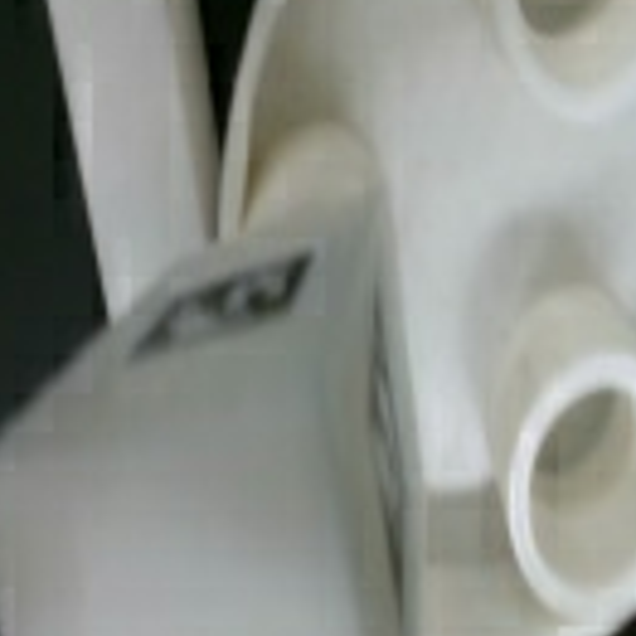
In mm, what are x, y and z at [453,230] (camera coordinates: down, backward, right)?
(-10, -163, 28)

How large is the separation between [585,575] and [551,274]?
0.116 feet

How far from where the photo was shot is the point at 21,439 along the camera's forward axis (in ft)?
0.233

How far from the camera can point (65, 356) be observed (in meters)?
0.178

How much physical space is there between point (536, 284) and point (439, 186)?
0.079 feet

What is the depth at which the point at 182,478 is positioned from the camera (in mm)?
67

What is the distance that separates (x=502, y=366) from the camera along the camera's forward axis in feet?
0.547

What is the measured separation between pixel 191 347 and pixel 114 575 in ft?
0.060

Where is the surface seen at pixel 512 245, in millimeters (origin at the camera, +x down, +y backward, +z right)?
(-8, -164, 40)

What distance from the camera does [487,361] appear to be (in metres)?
0.169

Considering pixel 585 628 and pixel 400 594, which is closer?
pixel 400 594

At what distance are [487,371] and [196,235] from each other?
0.220 feet

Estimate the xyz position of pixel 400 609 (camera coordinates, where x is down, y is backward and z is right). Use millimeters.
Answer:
(20, -92, 10)

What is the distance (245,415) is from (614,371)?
10.2cm

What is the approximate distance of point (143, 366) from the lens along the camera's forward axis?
8.2 cm

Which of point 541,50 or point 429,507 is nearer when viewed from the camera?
point 541,50

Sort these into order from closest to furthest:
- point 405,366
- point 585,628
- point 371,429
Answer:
point 371,429
point 405,366
point 585,628

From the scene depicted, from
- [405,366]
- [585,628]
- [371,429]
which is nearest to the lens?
[371,429]

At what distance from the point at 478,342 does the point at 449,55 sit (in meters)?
0.035

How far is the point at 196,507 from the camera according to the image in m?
0.067

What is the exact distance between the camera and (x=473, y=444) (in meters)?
0.173

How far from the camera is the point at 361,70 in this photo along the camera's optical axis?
0.156 m
